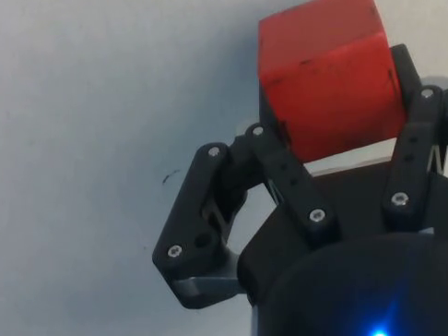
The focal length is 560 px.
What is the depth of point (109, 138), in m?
0.341
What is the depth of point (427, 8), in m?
0.292
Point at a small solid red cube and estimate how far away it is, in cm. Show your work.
Location: (327, 74)
Endpoints: (264, 93), (391, 56)
Size in the image = √((391 - 264)² + (93 - 56)²) = 132 px
Actual size ≈ 4.5 cm
Depth = focal length · actual size / size in the image = 560 · 4.5 / 132 = 19.1 cm
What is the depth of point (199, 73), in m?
0.315
